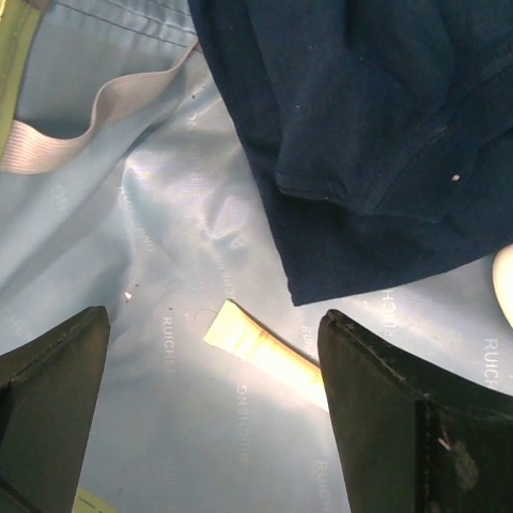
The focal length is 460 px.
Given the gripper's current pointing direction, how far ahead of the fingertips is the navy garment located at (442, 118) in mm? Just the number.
74

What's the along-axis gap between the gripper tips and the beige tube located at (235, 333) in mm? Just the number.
62

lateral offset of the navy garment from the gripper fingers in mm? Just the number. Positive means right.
+90

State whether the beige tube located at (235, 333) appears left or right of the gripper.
right

